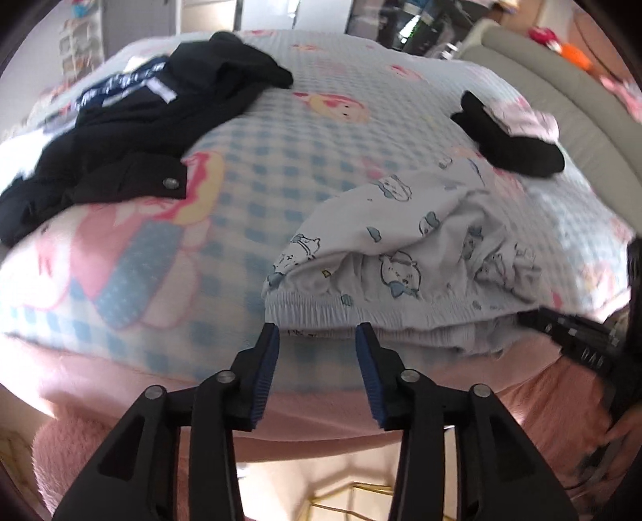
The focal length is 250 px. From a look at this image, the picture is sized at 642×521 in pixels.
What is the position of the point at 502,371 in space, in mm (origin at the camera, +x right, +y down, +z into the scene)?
(184, 104, 174)

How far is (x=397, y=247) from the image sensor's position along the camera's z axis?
5.85 inches

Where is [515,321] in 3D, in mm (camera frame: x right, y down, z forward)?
(178, 50, 162)

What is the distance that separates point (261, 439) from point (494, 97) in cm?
106.0

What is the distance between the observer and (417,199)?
16.5 centimetres

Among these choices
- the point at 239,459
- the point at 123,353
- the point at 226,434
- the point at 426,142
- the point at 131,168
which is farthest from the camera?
the point at 426,142

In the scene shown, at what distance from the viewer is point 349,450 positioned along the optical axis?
15.6cm

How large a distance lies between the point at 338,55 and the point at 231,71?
0.556 m

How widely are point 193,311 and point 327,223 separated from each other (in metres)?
0.093

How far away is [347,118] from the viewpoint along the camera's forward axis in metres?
0.335

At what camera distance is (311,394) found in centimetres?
13.3

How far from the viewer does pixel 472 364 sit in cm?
16.8

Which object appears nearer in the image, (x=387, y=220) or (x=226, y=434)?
(x=226, y=434)

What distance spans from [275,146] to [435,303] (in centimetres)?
21.4

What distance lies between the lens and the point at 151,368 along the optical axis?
110 millimetres

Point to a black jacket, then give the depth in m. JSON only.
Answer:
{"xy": [133, 132], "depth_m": 0.200}

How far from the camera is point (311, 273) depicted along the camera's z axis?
0.134 metres

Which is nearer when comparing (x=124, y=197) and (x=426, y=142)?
(x=124, y=197)
